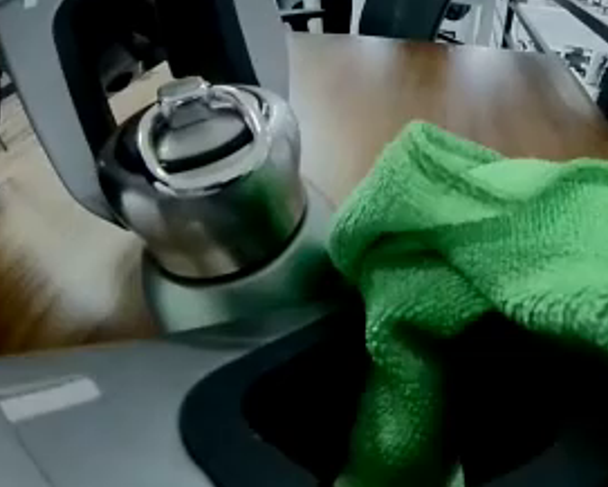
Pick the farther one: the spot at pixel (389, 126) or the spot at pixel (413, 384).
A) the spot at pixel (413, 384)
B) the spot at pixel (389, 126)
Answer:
B)
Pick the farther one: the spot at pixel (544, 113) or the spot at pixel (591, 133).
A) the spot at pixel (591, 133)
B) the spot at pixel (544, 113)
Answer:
B)
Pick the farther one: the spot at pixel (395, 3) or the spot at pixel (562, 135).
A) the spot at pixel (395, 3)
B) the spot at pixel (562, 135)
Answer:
A)
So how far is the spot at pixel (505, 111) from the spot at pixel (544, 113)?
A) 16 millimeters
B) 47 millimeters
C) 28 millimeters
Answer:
B)
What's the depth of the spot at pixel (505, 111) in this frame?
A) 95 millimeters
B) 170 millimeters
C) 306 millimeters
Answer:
C)
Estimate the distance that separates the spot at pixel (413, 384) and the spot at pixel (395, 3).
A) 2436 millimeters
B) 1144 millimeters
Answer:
B)
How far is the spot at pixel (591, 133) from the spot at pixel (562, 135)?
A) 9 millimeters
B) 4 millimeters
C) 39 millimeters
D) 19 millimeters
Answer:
C)
